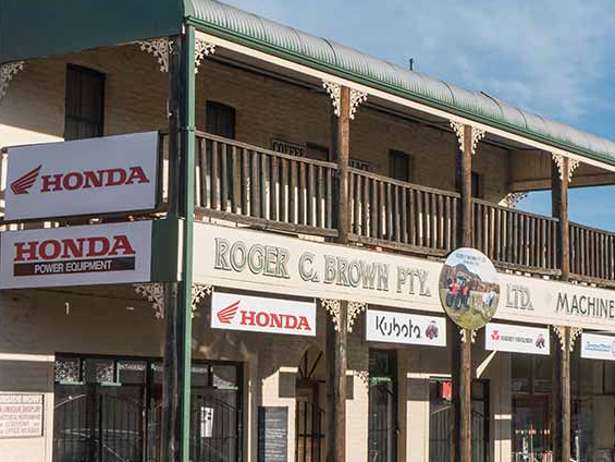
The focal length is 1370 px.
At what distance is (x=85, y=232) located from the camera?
16411mm

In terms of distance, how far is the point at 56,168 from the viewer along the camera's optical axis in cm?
1672

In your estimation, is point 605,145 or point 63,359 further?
point 605,145

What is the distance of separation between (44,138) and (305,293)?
3.97 metres

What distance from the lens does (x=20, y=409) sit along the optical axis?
17293mm

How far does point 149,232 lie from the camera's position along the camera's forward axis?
52.0 feet

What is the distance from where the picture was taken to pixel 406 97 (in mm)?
19387

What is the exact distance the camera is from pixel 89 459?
1845 cm

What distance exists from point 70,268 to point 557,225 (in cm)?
967

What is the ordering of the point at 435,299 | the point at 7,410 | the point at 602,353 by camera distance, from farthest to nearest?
the point at 602,353 > the point at 435,299 > the point at 7,410

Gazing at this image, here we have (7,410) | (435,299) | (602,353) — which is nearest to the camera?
(7,410)

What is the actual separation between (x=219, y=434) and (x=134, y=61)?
5623mm

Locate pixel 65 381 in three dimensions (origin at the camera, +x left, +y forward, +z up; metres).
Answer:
(3.19, 18.21, -1.99)

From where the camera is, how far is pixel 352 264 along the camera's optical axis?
18.5 m

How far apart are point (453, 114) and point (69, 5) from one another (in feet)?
20.3

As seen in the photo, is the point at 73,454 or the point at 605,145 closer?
the point at 73,454

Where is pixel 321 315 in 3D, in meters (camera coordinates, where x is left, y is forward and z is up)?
(-0.23, 21.99, -1.35)

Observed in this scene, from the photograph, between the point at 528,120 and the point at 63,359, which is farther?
the point at 528,120

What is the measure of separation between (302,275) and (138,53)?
4057 mm

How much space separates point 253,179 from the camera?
57.0ft

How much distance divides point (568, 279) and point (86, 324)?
8.87 metres

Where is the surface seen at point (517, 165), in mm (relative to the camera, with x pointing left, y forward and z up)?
(-4208, 27410, 1321)

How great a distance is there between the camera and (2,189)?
682 inches
